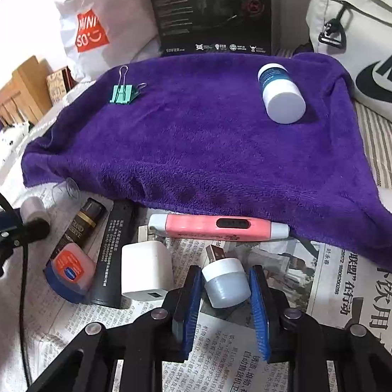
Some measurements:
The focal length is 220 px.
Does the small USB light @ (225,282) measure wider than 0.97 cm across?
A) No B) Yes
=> B
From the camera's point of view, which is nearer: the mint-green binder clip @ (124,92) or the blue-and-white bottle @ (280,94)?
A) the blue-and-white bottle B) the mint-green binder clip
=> A
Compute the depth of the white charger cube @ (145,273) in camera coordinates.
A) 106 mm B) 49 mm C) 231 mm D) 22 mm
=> A
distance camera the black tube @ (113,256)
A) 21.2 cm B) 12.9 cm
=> B
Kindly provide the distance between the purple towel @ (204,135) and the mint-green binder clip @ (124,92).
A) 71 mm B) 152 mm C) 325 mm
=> B
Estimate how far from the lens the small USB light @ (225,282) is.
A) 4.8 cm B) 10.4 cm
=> B
